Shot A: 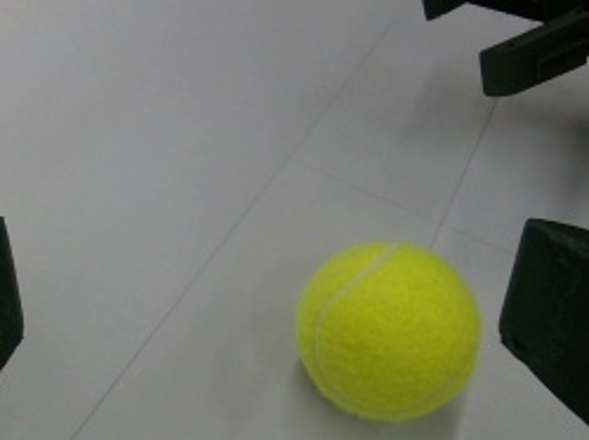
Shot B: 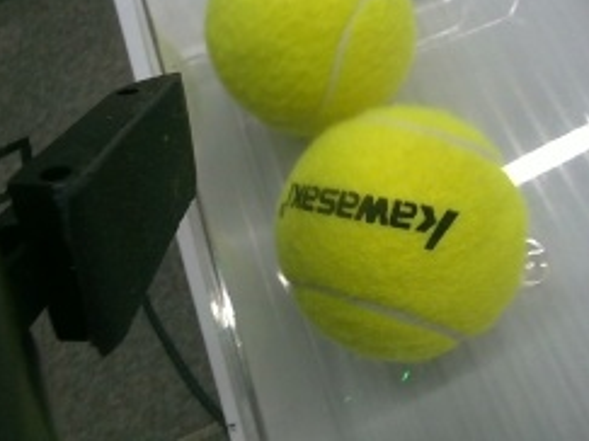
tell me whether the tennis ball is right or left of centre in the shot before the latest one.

right

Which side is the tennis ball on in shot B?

right

